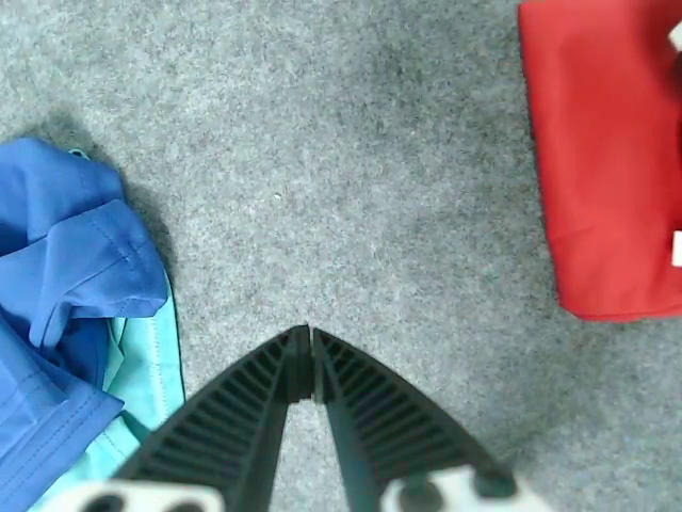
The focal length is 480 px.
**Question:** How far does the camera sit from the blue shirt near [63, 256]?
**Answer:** Close to 16.4 centimeters.

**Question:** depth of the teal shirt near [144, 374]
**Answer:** Roughly 19.5 centimeters.

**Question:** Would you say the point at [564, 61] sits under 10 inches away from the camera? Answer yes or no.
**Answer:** Yes.

